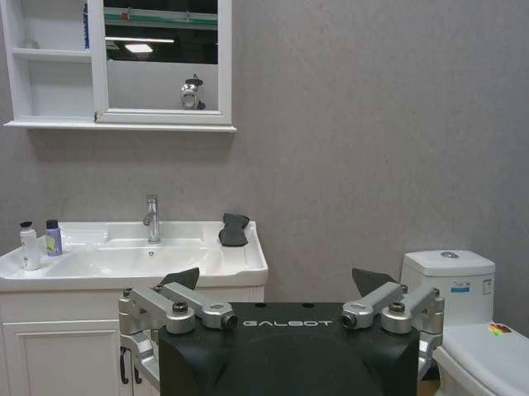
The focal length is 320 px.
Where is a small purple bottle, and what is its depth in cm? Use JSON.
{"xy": [54, 238], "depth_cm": 107.7}
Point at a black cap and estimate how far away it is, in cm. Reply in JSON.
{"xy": [26, 224], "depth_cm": 93.5}
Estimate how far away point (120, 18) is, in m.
1.091
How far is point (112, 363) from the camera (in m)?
0.915
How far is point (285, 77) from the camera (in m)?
1.241
